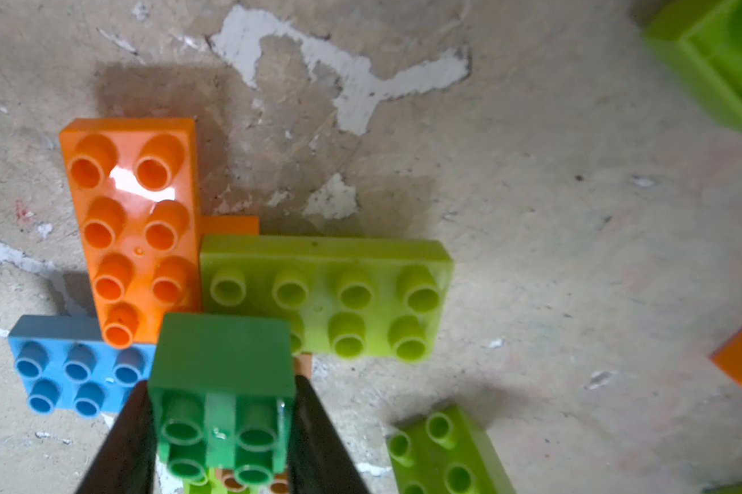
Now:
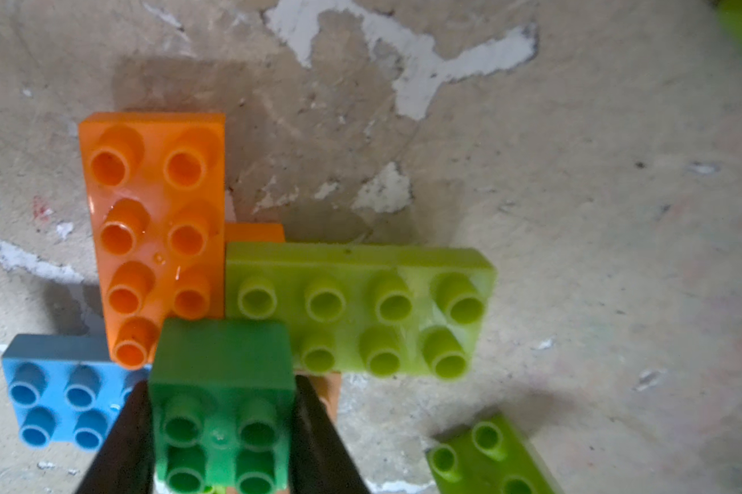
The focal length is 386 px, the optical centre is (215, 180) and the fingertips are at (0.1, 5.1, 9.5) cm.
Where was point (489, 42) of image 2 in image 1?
[423, 63]
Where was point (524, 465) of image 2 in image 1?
[469, 454]
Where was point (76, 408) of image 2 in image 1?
[75, 381]
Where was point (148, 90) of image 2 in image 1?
[109, 107]
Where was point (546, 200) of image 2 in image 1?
[488, 210]
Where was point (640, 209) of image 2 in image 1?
[582, 220]
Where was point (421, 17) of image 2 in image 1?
[357, 41]
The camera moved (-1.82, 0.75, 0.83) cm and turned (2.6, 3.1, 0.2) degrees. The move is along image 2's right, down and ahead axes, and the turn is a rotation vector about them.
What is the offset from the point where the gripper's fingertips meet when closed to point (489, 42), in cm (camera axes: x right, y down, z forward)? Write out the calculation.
Same point in image 1: (423, 63)
Lens distortion: small
Without the rotation = (423, 63) rotated by (-2.6, -3.1, -0.2) degrees = (394, 84)
Parallax in x = 394 − 489 = -95 px
Pixels from centre = 394 − 215 = 179 px
Depth = (focal length × move right − pixels from centre × move ahead) / parallax = (386 × (-1.82) − 179 × 0.83) / (-95) = (-702.52 − 148.57) / (-95) = -851.09 / (-95) = 9.0 cm
Right of the camera ≈ 6.4 cm
Down from the camera ≈ -3.0 cm
From the fingertips = (right, down, depth) − fingertips = (6.4, -3.0, 9.0) − (0.1, 5.1, 9.5) = (6.3, -8.1, -0.5) cm
Between the fingers? no
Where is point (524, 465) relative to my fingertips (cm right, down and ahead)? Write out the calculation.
Same point in image 1: (469, 454)
Lens distortion: small
Without the rotation = (469, 454) rotated by (-2.6, -3.1, -0.2) degrees = (449, 470)
Parallax in x = 449 − 524 = -75 px
Pixels from centre = 449 − 215 = 234 px
Depth = (focal length × move right − pixels from centre × move ahead) / parallax = (386 × (-1.82) − 234 × 0.83) / (-75) = (-702.52 − 194.22) / (-75) = -896.74 / (-75) = 12.0 cm
Right of the camera ≈ 9.7 cm
Down from the camera ≈ 8.3 cm
From the fingertips = (right, down, depth) − fingertips = (9.7, 8.3, 12.0) − (0.1, 5.1, 9.5) = (9.6, 3.2, 2.5) cm
Between the fingers? no
